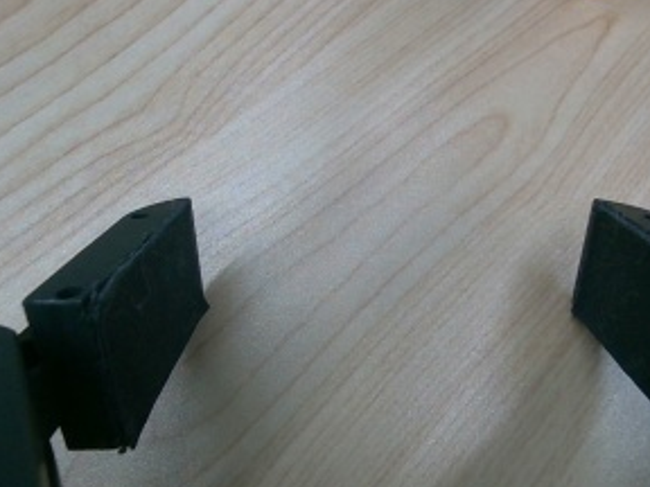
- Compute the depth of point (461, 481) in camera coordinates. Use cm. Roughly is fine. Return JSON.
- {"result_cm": 9}
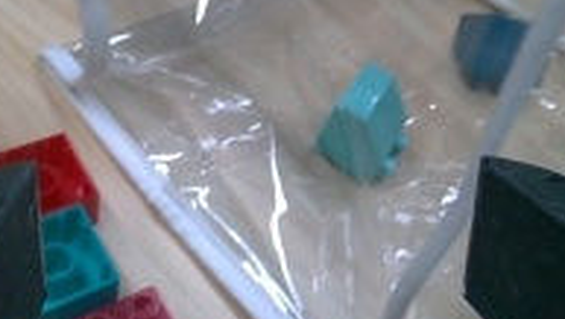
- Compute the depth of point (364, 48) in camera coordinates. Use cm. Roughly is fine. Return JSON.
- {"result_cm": 33}
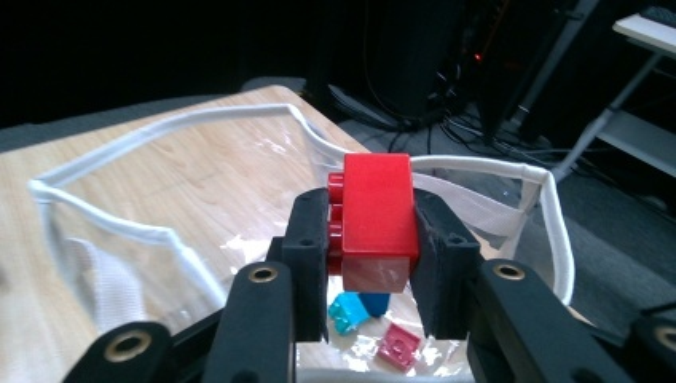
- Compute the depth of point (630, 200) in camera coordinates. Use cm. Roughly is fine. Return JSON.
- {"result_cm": 166}
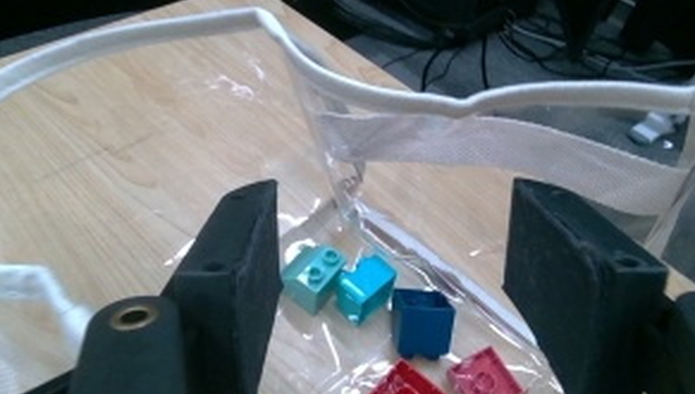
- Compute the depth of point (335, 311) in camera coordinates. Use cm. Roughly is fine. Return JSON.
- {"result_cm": 33}
